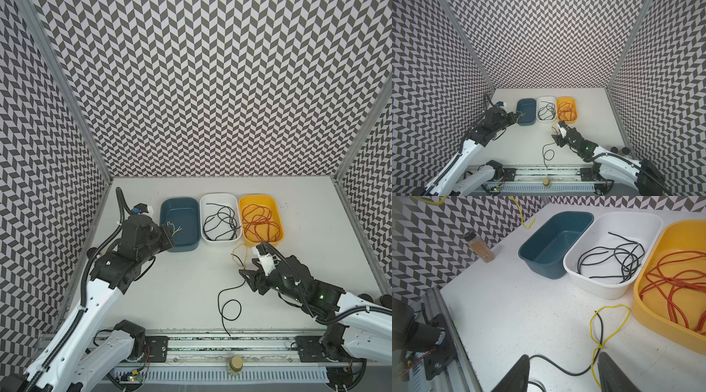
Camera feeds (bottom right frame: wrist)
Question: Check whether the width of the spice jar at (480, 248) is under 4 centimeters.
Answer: Nope.

